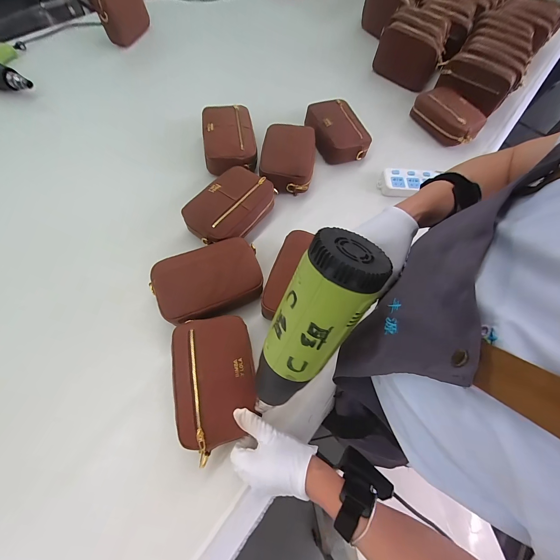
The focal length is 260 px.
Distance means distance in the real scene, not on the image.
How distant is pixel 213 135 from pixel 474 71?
0.71 metres

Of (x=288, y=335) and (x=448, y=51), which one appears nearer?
(x=288, y=335)

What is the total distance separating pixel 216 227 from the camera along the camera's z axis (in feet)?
1.70

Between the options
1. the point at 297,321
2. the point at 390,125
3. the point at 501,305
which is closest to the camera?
the point at 501,305

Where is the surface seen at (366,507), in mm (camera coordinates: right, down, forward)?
(101, 264, 305)

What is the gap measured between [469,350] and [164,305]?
43.1 cm

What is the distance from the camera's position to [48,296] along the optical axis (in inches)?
23.84

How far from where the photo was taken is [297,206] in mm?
643

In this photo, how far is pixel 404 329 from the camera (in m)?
0.23

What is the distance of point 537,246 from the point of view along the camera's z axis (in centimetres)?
17.5

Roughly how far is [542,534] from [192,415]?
36.6 cm

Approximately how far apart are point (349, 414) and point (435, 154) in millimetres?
975

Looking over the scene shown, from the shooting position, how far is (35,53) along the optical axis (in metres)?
0.78

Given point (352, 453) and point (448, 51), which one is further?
point (448, 51)

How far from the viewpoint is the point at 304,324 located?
232 mm

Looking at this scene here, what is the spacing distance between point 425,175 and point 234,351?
0.63 m

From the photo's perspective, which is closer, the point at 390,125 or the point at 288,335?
the point at 288,335

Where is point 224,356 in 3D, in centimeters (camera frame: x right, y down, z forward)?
(-8.8, 12.2, 41.8)

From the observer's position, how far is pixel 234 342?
1.410 ft

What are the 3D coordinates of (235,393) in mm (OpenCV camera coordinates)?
(-67, 173, 398)

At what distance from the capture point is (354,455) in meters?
0.37

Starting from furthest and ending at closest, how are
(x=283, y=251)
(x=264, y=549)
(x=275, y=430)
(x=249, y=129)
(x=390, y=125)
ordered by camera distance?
(x=264, y=549) → (x=390, y=125) → (x=249, y=129) → (x=283, y=251) → (x=275, y=430)

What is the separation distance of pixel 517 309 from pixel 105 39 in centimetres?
117.9
